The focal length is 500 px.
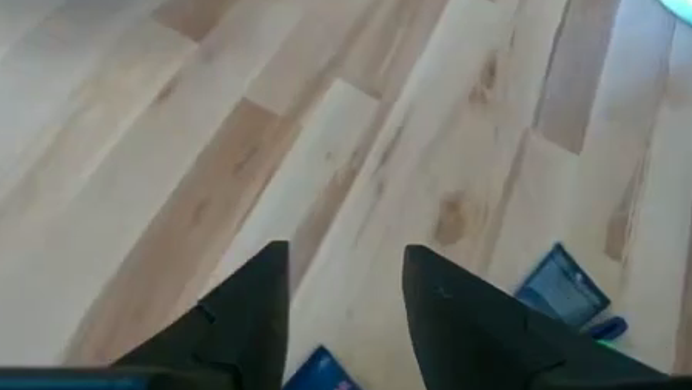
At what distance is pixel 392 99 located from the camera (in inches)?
13.53

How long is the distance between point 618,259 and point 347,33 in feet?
0.776

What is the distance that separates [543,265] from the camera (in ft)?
1.027

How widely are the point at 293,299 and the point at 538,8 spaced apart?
319 millimetres

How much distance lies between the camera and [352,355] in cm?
26.8

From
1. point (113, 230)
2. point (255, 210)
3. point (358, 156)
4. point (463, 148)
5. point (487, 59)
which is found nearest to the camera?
point (113, 230)

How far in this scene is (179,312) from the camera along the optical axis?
251mm

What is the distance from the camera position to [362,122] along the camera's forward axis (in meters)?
0.330

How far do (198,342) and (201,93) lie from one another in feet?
0.877

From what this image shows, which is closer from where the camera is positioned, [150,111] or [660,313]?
[150,111]

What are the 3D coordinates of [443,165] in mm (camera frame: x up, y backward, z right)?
(19, -333, 62)

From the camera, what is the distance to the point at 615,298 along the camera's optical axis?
12.93 inches

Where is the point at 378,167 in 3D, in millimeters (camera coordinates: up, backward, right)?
(18, -319, 20)

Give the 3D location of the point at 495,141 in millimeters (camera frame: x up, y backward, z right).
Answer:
(37, -353, 102)

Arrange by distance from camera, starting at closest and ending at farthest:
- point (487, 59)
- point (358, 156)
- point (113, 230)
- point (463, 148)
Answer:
point (113, 230) < point (358, 156) < point (463, 148) < point (487, 59)

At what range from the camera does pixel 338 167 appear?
311 millimetres

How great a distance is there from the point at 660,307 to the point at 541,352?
325 millimetres

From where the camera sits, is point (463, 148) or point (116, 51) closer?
point (116, 51)

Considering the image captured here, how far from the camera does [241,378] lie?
6.0 centimetres

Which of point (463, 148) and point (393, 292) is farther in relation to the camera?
point (463, 148)

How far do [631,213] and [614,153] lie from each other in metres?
0.047

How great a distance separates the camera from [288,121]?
0.315 m

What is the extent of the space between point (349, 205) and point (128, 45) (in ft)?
0.568
